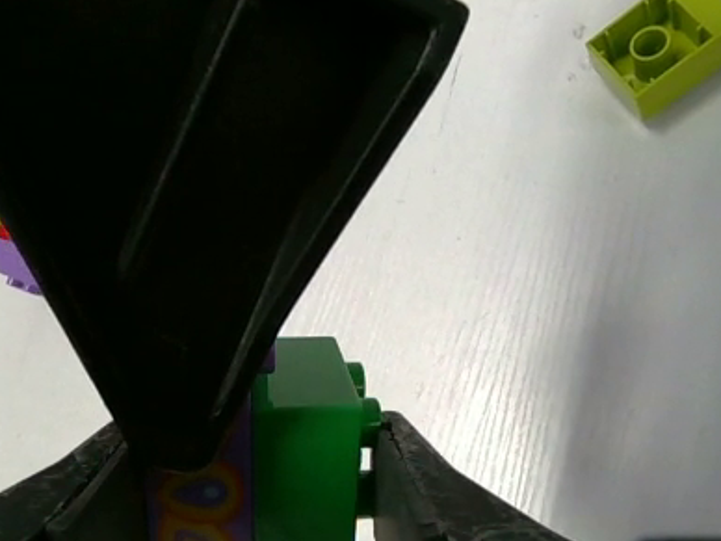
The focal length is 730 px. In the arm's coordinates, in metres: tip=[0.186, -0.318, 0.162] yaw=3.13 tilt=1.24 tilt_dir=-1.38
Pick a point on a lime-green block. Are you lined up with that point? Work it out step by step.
Lime-green block: pixel (684, 30)
Spot straight below the gripper: (266, 425)
Gap right in the picture ≈ 0.090 m
Gap up in the picture ≈ 0.158 m
Picture right, in the arm's axes = (cos(yaw), sin(yaw)) = (cos(3.13), sin(3.13)) = (-1.000, 0.012)
Picture up, in the arm's axes = (-sin(yaw), cos(yaw)) = (-0.012, -1.000)
Move = gap right · picture right + gap up · picture up = 0.090 · (-1.000, 0.012) + 0.158 · (-0.012, -1.000) = (-0.092, -0.157) m
Target = tip + move = (0.186, -0.318) + (-0.092, -0.157) = (0.094, -0.475) m
Length of the move = √((-0.092)² + (-0.157)²) = 0.182 m
Lined up (within 0.02 m)? 0.182 ≥ 0.02, so no
